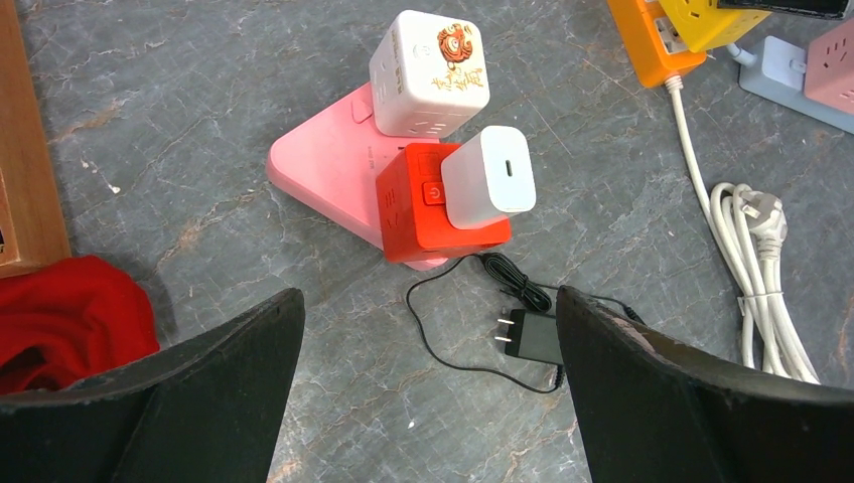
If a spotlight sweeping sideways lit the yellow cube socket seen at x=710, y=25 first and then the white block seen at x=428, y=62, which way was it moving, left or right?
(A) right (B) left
(B) left
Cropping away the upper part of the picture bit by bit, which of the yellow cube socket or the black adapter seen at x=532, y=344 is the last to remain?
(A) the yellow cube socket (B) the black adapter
(B) the black adapter
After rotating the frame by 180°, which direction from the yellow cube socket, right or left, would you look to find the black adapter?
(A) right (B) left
(A) right
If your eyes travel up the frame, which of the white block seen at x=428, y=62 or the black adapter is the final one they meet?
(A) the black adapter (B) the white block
(B) the white block
